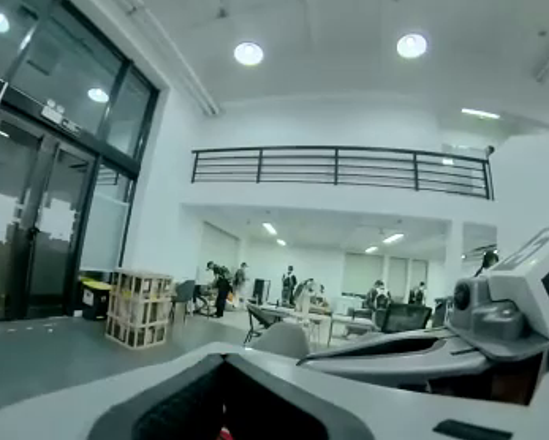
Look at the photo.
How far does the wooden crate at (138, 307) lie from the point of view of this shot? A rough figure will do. About 2.2 meters
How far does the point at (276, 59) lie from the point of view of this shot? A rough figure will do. About 4.1 meters
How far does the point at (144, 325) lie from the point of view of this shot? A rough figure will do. About 2.2 meters
